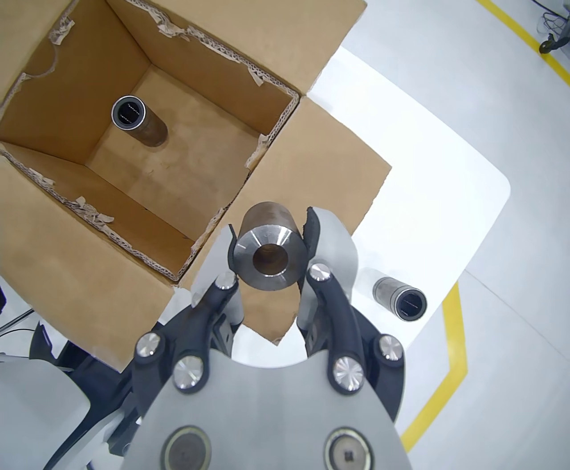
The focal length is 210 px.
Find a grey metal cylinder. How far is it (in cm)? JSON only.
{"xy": [131, 115], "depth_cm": 31.1}
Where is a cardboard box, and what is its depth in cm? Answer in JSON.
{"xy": [107, 220], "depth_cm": 22.7}
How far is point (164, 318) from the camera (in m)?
0.37
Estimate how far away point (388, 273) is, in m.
0.37
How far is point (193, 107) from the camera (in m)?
0.36
